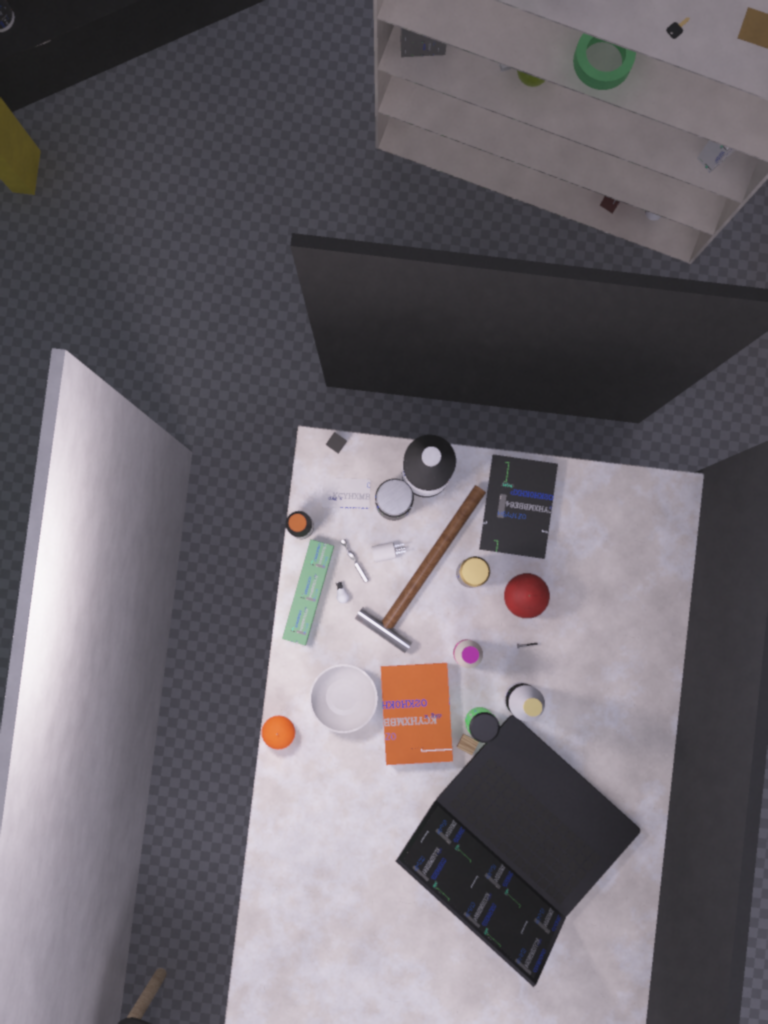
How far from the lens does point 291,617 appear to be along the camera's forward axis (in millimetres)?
2636

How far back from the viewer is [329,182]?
3.67 meters

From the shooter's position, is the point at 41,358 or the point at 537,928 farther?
the point at 41,358

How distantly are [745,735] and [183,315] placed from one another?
197.2 centimetres

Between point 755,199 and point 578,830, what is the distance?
178.6 cm

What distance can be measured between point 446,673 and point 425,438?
45.4cm

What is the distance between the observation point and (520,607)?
2607 millimetres

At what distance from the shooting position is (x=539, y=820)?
8.657ft

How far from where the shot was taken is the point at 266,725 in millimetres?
2616

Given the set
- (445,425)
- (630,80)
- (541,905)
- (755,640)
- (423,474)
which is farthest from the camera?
(445,425)

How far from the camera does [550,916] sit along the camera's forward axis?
2.61 m

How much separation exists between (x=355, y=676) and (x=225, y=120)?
166.7 centimetres

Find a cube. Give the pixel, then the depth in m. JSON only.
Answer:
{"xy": [336, 442], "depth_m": 2.667}

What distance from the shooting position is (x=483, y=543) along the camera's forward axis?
266.6 cm

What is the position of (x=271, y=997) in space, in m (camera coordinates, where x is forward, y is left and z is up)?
(2.631, 0.200, -0.862)

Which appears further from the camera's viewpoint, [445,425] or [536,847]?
[445,425]

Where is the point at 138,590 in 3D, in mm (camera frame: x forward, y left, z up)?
(3076, 510, -163)

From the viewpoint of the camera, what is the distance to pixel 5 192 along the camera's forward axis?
12.039ft
